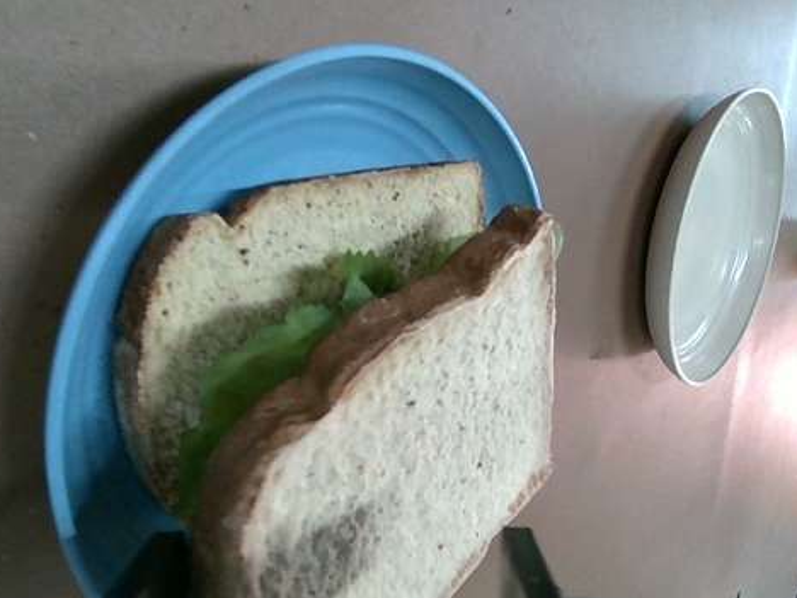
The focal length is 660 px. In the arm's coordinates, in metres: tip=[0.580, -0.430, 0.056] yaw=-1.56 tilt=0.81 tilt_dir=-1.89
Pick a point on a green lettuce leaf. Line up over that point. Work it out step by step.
Green lettuce leaf: at (266, 375)
Where the gripper would land: (347, 554)
Error right in the image ≈ 0.000 m
Error up in the image ≈ 0.040 m
Image right, in the arm's axes = (cos(yaw), sin(yaw)) = (cos(-1.56), sin(-1.56)) = (0.011, -1.000)
Image up, in the arm's axes = (-sin(yaw), cos(yaw)) = (1.000, 0.011)
Move = error right · image right + error up · image up = 0.000 · (0.011, -1.000) + 0.040 · (1.000, 0.011) = (0.040, 0.000) m
New position = tip + move = (0.580, -0.430) + (0.040, 0.000) = (0.620, -0.430) m
Distance to move = √(0.040² + 0.000²) = 0.040 m
Lined up before moving (within 0.02 m)? 0.040 ≥ 0.02, so no
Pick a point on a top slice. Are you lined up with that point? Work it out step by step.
Top slice: at (384, 486)
Where the gripper would land: (347, 554)
Error right in the image ≈ 0.013 m
Error up in the image ≈ 0.014 m
Image right, in the arm's axes = (cos(yaw), sin(yaw)) = (cos(-1.56), sin(-1.56)) = (0.011, -1.000)
Image up, in the arm's axes = (-sin(yaw), cos(yaw)) = (1.000, 0.011)
Move = error right · image right + error up · image up = 0.013 · (0.011, -1.000) + 0.014 · (1.000, 0.011) = (0.014, -0.013) m
New position = tip + move = (0.580, -0.430) + (0.014, -0.013) = (0.594, -0.443) m
Distance to move = √(0.014² + (-0.013)²) = 0.019 m
Lined up (within 0.02 m)? 0.019 < 0.02, so yes
